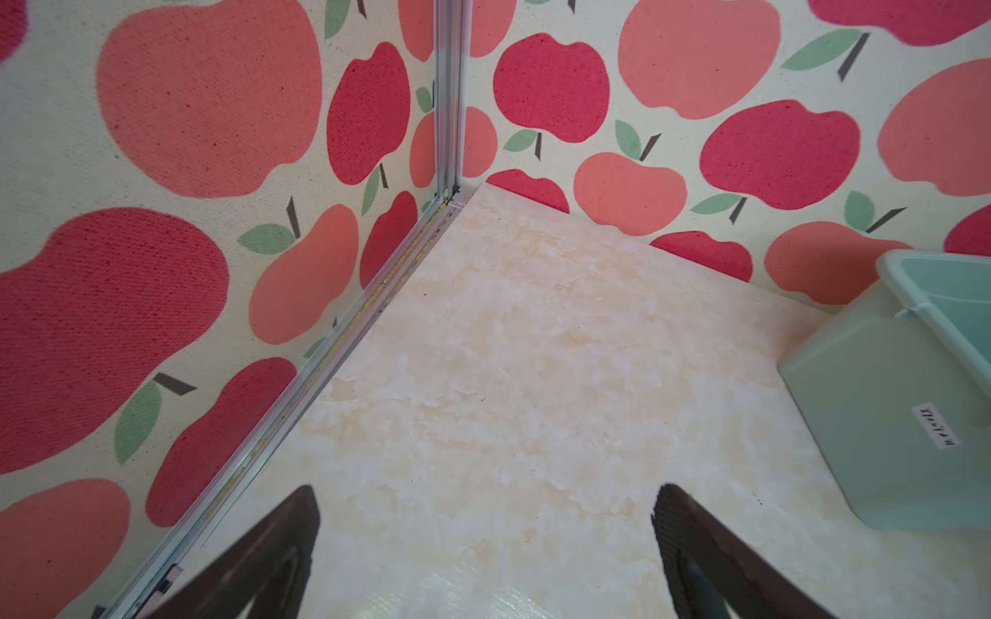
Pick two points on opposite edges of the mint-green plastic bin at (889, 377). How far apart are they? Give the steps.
Actual span ≈ 27.5 cm
Edge pixels: (885, 254), (885, 527)
Span in pixels = 527 − 254 = 273 px
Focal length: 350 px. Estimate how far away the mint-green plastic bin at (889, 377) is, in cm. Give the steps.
Depth = focal length × actual span ÷ span in pixels = 350 × 27.5 ÷ 273 = 35.3 cm
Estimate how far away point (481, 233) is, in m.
0.61
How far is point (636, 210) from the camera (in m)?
0.62
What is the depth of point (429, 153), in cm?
63.4
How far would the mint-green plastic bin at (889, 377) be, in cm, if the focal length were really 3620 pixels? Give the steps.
Depth = focal length × actual span ÷ span in pixels = 3620 × 27.5 ÷ 273 = 364.7 cm
